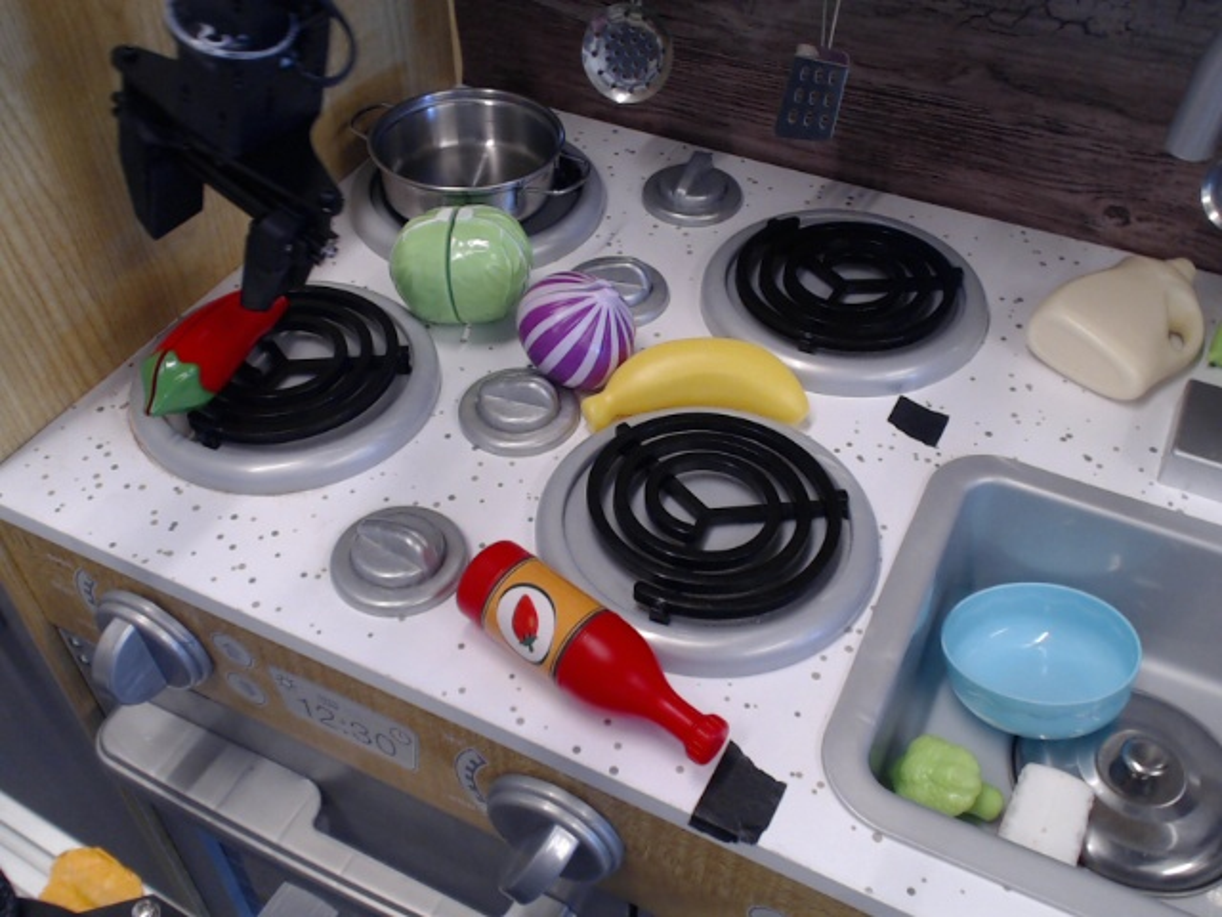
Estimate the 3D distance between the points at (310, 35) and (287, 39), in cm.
1.9
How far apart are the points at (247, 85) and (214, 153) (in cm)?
3.3
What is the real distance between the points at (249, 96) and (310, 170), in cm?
3.3
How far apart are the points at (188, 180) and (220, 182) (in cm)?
3.9
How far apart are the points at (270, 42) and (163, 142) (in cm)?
7.9
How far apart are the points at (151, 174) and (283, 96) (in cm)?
6.8
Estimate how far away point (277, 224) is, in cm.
40.8
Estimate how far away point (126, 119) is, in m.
0.417
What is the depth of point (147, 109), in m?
0.418
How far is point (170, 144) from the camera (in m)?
0.424
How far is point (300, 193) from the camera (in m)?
0.399
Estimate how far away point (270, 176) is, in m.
0.400
